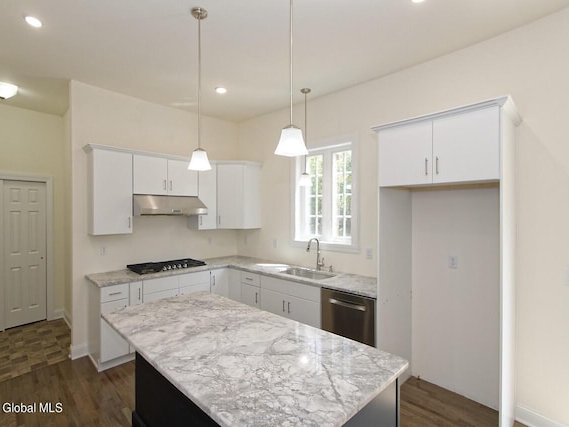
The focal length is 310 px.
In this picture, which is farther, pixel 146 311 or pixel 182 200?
pixel 182 200

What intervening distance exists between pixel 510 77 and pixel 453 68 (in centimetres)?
48

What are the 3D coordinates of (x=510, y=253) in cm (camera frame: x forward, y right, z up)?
(231, 168, -30)

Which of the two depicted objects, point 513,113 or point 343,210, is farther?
point 343,210

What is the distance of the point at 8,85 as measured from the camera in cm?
339

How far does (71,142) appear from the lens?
352cm

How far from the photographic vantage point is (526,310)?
243 cm

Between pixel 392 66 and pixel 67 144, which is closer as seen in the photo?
pixel 392 66

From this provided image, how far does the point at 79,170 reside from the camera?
355 cm

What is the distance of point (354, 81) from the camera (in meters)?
3.47

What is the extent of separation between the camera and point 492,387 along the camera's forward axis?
2.63 m

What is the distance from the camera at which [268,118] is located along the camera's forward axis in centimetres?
465

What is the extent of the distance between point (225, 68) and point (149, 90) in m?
1.18

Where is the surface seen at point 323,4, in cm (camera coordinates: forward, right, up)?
(220, 28, 148)

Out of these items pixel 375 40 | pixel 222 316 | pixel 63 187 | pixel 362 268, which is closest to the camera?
pixel 222 316

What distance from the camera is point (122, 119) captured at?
12.8 ft

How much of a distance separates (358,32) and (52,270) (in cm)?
528

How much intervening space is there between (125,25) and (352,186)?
8.56 ft

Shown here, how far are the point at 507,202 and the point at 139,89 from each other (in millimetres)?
3938

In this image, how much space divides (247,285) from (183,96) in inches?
101

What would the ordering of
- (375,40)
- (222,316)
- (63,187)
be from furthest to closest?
(63,187), (375,40), (222,316)

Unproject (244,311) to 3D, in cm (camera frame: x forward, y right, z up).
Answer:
(217, -28, -69)

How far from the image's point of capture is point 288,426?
1014 millimetres
